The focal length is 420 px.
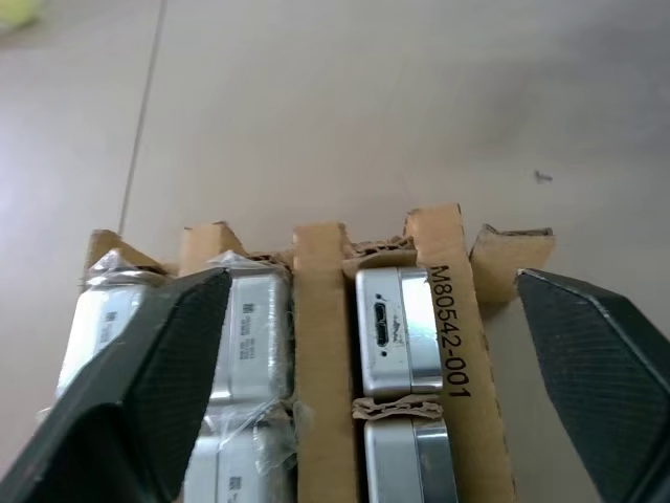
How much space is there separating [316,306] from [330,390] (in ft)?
0.093

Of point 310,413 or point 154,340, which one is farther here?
point 310,413

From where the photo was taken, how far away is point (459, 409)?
125mm

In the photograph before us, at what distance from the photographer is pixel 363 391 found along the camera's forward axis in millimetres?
123

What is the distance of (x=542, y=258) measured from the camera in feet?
0.462

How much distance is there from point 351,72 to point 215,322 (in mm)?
182

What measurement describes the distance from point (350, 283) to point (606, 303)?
8.9 centimetres

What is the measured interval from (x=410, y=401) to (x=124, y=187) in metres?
0.180

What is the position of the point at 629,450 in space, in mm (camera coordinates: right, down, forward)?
(47, 32, 65)

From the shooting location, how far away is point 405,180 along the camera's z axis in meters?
0.199

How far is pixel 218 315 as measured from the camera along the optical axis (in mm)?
93

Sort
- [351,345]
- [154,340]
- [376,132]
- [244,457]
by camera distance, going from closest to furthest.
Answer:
[154,340], [244,457], [351,345], [376,132]

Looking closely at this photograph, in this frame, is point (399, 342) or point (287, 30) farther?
point (287, 30)

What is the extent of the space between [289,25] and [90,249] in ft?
0.583

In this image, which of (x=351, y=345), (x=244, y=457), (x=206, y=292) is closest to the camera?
(x=206, y=292)

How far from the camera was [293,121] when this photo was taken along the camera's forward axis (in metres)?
0.220

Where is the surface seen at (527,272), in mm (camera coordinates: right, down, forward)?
(45, 5, 97)

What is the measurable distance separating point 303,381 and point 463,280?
0.063 meters

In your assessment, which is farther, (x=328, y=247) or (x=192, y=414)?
(x=328, y=247)

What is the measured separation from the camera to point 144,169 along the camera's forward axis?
0.217 metres

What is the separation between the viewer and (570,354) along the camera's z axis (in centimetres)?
8.0

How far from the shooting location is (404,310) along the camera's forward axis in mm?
128

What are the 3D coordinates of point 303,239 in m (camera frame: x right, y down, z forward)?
(-0.012, -0.005, 0.156)
